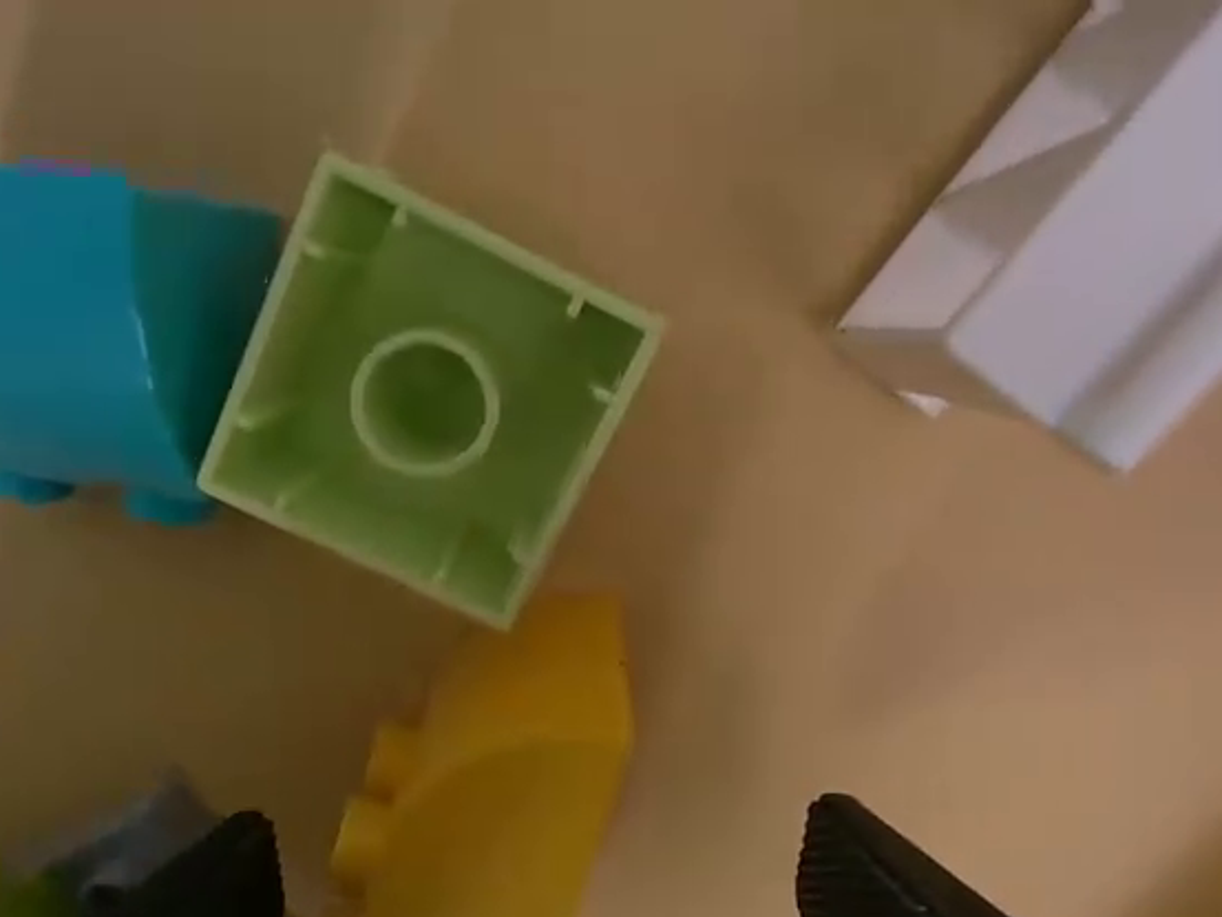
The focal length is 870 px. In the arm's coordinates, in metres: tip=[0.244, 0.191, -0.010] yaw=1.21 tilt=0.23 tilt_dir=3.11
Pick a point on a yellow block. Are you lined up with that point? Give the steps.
Yellow block: pixel (515, 849)
Where the gripper would land: (538, 851)
Offset right in the image ≈ -0.001 m
Offset up in the image ≈ 0.008 m
Image right, in the arm's axes = (cos(yaw), sin(yaw)) = (cos(1.21), sin(1.21)) = (0.353, 0.936)
Image up, in the arm's axes = (-sin(yaw), cos(yaw)) = (-0.936, 0.353)
Move = offset right * image right + offset up * image up = -0.001 * (0.353, 0.936) + 0.008 * (-0.936, 0.353) = (-0.008, 0.002) m
New position = tip + move = (0.244, 0.191) + (-0.008, 0.002) = (0.236, 0.193) m
Distance to move = sqrt((-0.008)^2 + 0.002^2) = 0.008 m
Lined up (within 0.02 m)? 0.008 < 0.02, so yes
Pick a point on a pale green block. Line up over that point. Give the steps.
Pale green block: pixel (538, 407)
Where the gripper would land: (538, 851)
Offset right in the image ≈ 0.000 m
Offset up in the image ≈ 0.048 m
Image right, in the arm's axes = (cos(yaw), sin(yaw)) = (cos(1.21), sin(1.21)) = (0.353, 0.936)
Image up, in the arm's axes = (-sin(yaw), cos(yaw)) = (-0.936, 0.353)
Move = offset right * image right + offset up * image up = 0.000 * (0.353, 0.936) + 0.048 * (-0.936, 0.353) = (-0.045, 0.017) m
New position = tip + move = (0.244, 0.191) + (-0.045, 0.017) = (0.199, 0.208) m
Distance to move = sqrt((-0.045)^2 + 0.017^2) = 0.048 m
Already lined up (within 0.02 m)? 0.048 >= 0.02, so no
